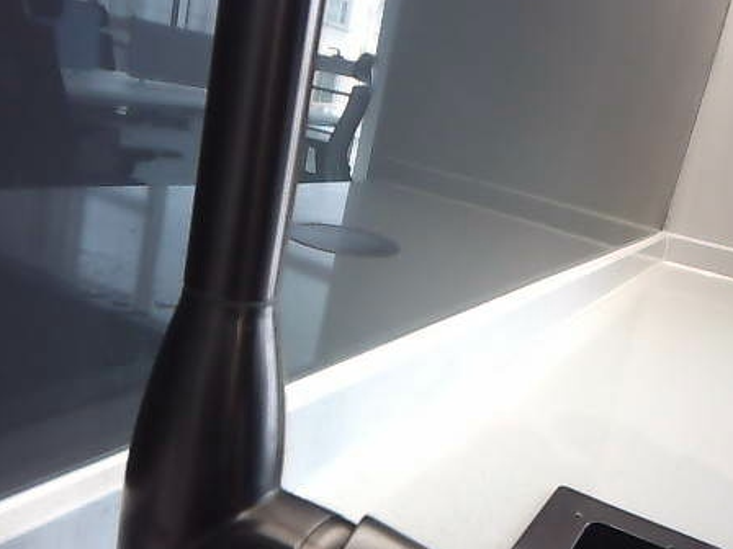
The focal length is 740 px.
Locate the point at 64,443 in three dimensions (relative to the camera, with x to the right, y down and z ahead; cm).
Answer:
(-10.5, 6.0, 27.0)

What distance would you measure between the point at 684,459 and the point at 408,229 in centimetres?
25.1

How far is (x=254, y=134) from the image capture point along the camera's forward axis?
0.179 metres

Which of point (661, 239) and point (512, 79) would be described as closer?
point (512, 79)

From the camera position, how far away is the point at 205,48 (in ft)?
0.925

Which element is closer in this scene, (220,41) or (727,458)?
(220,41)

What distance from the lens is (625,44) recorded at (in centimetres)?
78.4

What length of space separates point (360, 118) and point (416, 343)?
163mm

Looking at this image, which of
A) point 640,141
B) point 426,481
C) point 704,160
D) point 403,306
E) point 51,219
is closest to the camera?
point 51,219

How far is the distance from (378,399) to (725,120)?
1.042 m

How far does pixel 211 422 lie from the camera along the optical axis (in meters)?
0.190

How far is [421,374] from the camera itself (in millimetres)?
489

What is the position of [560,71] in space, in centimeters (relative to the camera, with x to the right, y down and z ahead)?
(16.8, -17.6, 64.0)

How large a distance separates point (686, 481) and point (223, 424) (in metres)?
0.379

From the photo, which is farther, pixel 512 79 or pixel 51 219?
pixel 512 79

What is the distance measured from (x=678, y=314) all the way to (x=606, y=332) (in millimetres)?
207

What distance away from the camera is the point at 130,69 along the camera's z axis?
0.840 feet

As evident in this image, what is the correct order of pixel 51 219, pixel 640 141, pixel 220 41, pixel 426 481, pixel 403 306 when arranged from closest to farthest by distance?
1. pixel 220 41
2. pixel 51 219
3. pixel 426 481
4. pixel 403 306
5. pixel 640 141

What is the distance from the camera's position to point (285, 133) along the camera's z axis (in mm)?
182

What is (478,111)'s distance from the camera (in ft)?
1.709

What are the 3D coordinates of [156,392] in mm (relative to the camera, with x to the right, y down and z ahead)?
(-53, 30, 193)

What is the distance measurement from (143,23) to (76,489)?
0.518 ft

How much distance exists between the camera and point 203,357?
189mm
